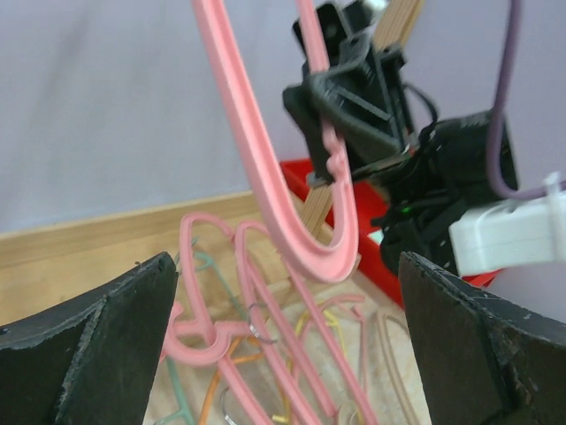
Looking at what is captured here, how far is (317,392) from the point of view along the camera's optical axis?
41.4cm

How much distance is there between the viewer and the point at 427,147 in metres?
0.32

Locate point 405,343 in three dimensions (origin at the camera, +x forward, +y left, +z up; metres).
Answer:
(0.591, -0.191, -0.205)

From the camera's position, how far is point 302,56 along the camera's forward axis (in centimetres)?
74.7

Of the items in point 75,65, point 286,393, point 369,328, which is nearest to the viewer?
point 286,393

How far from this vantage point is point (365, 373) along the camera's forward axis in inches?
20.49

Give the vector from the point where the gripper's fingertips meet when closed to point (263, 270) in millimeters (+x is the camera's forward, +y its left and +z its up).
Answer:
(487, 34, -77)

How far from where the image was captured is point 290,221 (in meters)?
0.15

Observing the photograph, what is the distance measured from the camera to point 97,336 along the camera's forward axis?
88 millimetres

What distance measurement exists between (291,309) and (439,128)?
1.211 feet

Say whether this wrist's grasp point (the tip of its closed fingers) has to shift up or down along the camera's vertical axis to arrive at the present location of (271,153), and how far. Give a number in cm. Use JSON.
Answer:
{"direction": "up", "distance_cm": 4.2}

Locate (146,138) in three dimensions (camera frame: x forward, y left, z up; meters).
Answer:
(0.649, 0.232, 0.125)

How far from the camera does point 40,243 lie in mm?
526

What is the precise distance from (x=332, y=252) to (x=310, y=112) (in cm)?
7.7

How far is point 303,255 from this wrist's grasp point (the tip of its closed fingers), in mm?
10

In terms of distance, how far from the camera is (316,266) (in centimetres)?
16.1

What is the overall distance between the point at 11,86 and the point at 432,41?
2.527ft

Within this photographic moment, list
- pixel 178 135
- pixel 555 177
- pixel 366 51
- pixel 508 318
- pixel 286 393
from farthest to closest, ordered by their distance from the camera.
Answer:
pixel 178 135 > pixel 286 393 > pixel 555 177 > pixel 366 51 > pixel 508 318

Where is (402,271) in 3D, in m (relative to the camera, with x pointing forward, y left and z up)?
(0.144, -0.045, -0.022)

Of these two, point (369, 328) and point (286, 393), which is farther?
point (369, 328)

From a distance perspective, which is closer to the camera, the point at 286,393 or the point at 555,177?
the point at 555,177

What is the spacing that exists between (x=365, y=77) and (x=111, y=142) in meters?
0.49

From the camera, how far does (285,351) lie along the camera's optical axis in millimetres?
458

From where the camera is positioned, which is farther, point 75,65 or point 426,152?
point 75,65

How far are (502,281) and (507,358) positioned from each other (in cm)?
81.8

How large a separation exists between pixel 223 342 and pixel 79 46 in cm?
43.1

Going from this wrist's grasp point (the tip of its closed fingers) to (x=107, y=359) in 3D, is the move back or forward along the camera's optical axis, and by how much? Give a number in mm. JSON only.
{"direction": "back", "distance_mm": 56}
